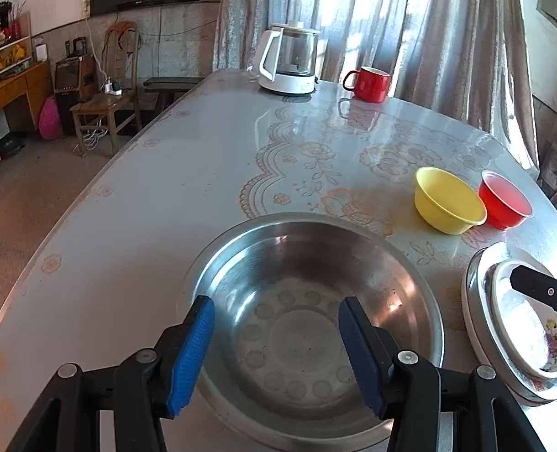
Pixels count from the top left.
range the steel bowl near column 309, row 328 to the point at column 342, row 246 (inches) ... 2.8
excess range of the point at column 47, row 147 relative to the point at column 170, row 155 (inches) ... 54.5
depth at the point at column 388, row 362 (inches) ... 2.9
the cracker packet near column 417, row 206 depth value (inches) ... No cracker packet visible.
